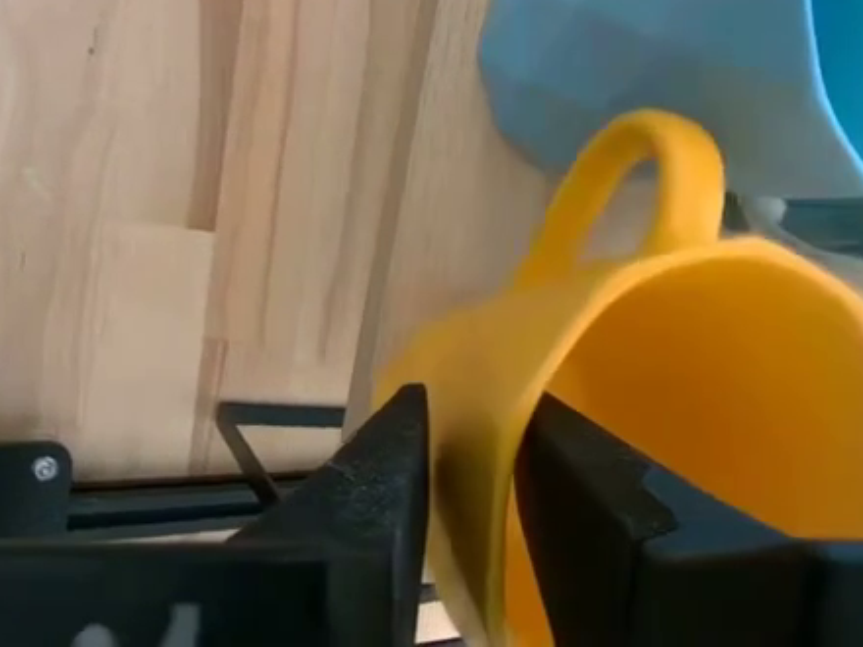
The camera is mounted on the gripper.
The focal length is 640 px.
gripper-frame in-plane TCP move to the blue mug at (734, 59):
right 2.2 in and up 2.2 in
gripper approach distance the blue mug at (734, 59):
1.7 in
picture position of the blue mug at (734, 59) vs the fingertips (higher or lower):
higher
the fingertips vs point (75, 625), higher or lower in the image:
higher
